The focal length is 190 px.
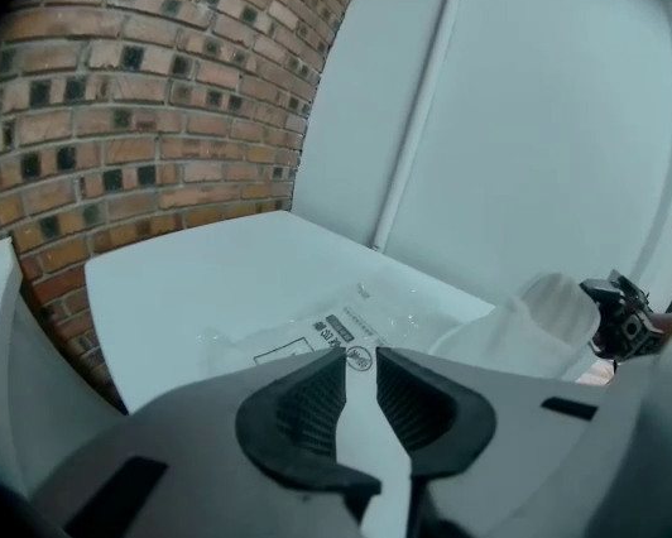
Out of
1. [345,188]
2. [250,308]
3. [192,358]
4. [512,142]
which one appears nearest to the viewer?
[192,358]

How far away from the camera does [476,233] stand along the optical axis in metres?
0.458

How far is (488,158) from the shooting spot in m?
0.373

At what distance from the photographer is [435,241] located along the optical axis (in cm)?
53.5

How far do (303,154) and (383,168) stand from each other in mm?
327

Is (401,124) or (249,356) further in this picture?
(401,124)

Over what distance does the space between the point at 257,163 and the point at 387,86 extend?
472 millimetres

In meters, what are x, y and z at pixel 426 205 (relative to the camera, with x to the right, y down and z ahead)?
(0.268, -0.192, 0.513)

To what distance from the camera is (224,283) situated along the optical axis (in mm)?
312

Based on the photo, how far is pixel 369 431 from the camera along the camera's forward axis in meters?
0.170

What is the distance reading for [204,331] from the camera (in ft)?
0.749

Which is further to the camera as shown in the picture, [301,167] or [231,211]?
[301,167]

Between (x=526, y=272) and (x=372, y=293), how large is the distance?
0.485m

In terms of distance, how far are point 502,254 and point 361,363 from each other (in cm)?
51.3

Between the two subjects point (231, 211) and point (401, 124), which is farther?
point (231, 211)

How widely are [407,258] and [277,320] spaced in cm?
47.0

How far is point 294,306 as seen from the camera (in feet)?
1.024

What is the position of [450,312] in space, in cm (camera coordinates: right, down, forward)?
(25.9, 10.3, 38.6)

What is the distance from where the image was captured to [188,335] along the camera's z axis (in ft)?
0.707

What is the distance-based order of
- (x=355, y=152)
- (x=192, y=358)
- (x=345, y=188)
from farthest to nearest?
(x=345, y=188) → (x=355, y=152) → (x=192, y=358)

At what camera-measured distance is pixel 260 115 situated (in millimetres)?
455

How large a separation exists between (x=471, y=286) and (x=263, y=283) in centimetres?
58.3

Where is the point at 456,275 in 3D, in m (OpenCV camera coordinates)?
(0.378, 0.025, 0.530)
